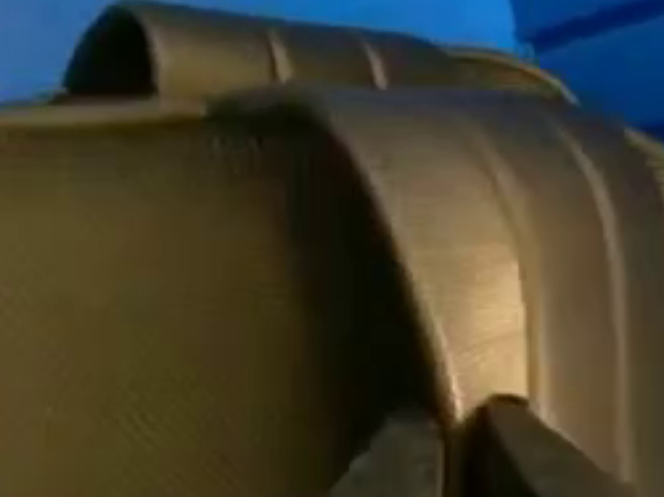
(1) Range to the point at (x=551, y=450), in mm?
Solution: 87
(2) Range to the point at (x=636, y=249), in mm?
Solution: 136
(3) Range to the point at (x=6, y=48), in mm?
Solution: 197
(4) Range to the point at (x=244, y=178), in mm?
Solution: 135
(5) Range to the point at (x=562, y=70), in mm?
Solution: 245
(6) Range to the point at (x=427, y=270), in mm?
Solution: 107
